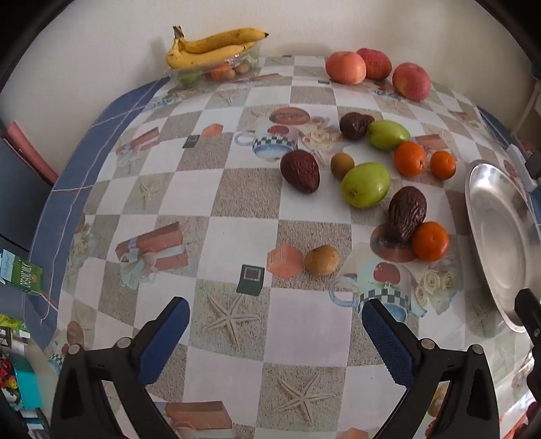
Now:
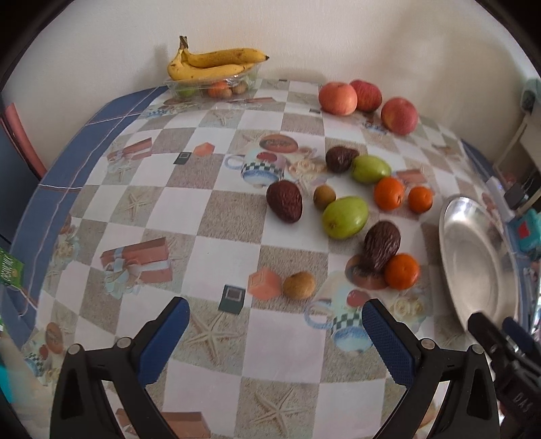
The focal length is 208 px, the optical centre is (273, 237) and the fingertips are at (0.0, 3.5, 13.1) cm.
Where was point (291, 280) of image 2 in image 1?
[313, 255]
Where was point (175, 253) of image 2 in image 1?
[189, 236]
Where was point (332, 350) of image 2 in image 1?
[360, 330]
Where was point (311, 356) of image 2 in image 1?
[337, 337]
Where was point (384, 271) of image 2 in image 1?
[412, 241]
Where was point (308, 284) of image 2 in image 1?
[331, 258]
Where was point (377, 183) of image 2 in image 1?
[396, 149]
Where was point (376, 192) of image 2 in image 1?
[396, 158]
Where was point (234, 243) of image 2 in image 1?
[250, 221]
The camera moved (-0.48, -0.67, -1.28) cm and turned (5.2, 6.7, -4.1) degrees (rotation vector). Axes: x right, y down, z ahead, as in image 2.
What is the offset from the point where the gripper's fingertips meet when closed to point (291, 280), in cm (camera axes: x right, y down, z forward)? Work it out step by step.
Match in image 1: (313, 255)
Lens distortion: small
Corrected for the turn = (313, 255) rotated by (-5.2, -6.7, 4.1) degrees = (287, 276)
Shift in x = 287 - 291 = -4 px, too small to triangulate
Estimated depth ≈ 16.8 cm
Right of the camera = (x - centre x) × depth / focal length = (291 - 273) × 16.8 / 208 = 1.5 cm
Down from the camera = (y - centre y) × depth / focal length = (280 - 237) × 16.8 / 208 = 3.5 cm
From the fingertips = (right, down, depth) - fingertips = (1.5, 3.5, 16.8) - (0.0, 3.5, 13.1) = (1.5, 0.0, 3.7) cm
Between the fingers? no
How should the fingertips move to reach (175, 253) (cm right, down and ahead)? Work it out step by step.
Match in image 1: (189, 236)
Lens distortion: too large to triangulate
Estimated depth ≈ 19.2 cm
Right of the camera ≈ -9.9 cm
Down from the camera ≈ 1.6 cm
From the fingertips = (right, down, depth) - fingertips = (-9.9, 1.6, 19.2) - (0.0, 3.5, 13.1) = (-9.9, -1.9, 6.1) cm
Between the fingers? no
